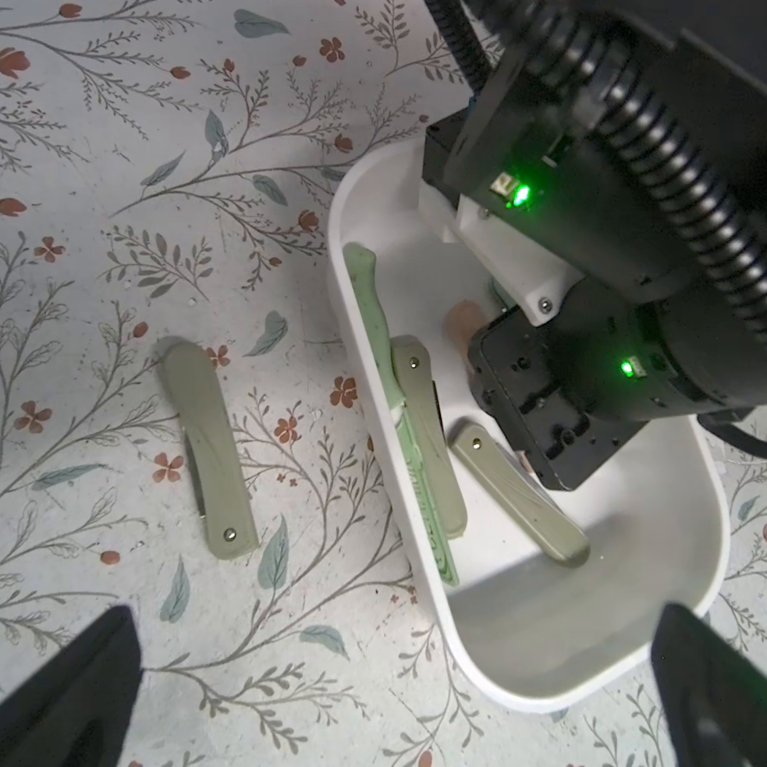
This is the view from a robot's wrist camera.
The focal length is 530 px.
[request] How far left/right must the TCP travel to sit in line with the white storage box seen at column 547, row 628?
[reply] Approximately 0.08 meters to the right.
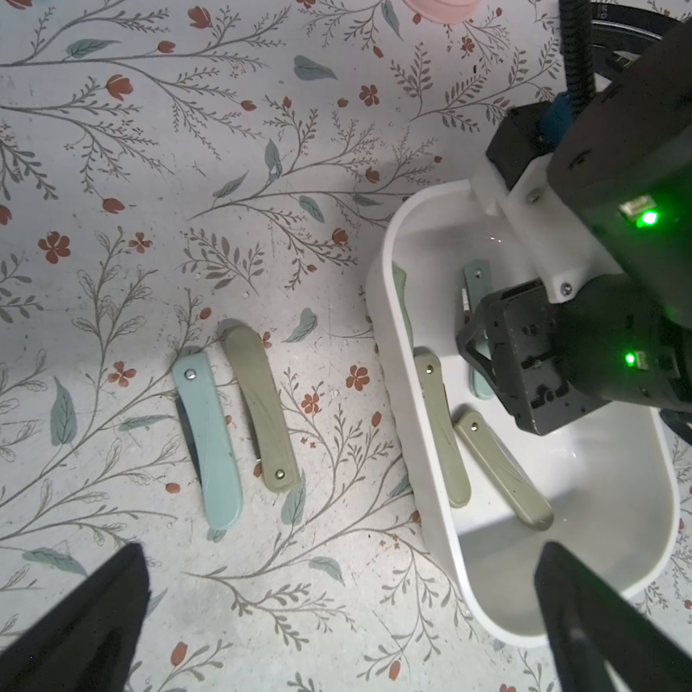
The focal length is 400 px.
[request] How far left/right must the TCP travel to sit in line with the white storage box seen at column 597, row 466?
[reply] Approximately 0.19 meters to the right.
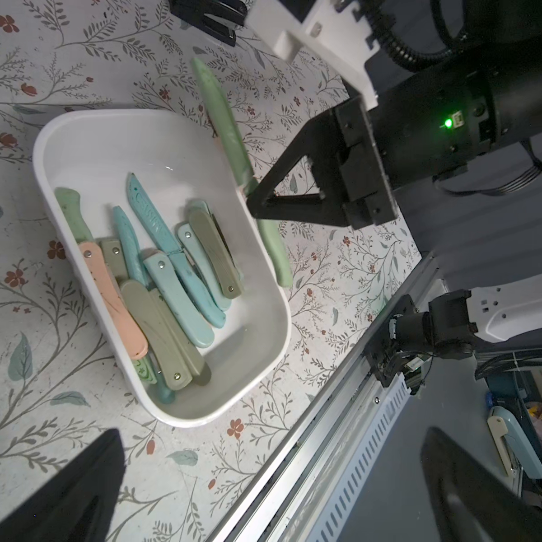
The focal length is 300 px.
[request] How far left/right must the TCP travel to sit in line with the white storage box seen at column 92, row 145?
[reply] Approximately 0.15 meters to the left.
